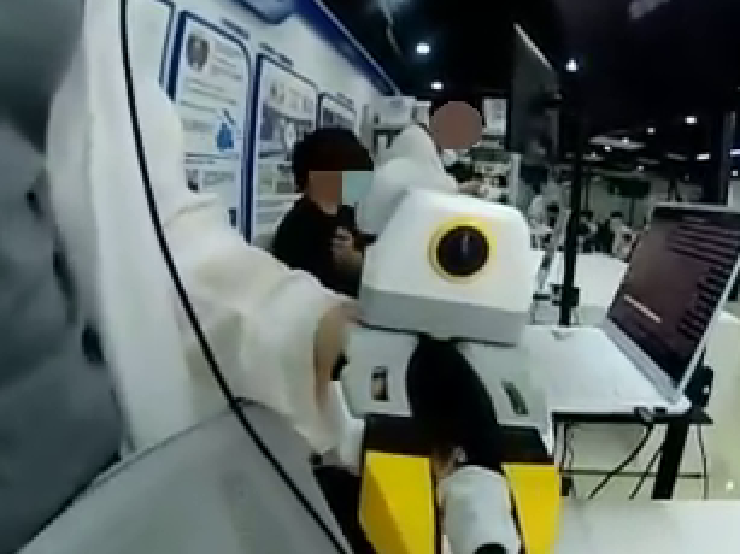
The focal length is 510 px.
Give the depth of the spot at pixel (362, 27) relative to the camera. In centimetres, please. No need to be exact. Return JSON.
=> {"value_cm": 371}
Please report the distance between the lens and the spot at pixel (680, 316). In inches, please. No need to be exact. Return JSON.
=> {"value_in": 21}
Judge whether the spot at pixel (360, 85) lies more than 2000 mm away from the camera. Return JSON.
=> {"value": true}
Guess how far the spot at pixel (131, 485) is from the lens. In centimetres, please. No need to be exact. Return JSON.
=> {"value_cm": 24}
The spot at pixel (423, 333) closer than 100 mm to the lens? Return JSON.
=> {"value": false}
